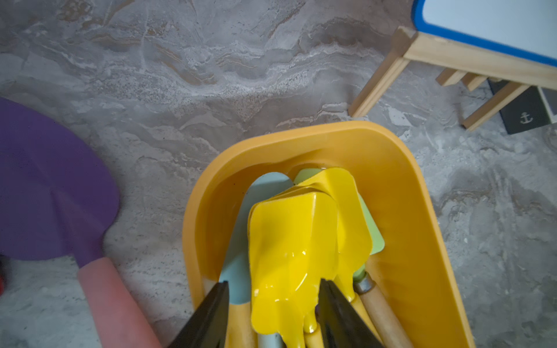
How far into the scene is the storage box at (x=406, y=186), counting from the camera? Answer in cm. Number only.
14.9

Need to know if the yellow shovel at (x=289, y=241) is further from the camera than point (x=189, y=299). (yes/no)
no

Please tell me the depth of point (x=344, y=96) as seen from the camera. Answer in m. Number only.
0.213

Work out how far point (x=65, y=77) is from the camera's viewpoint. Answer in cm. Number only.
14.4

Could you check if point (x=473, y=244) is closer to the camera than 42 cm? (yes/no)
yes

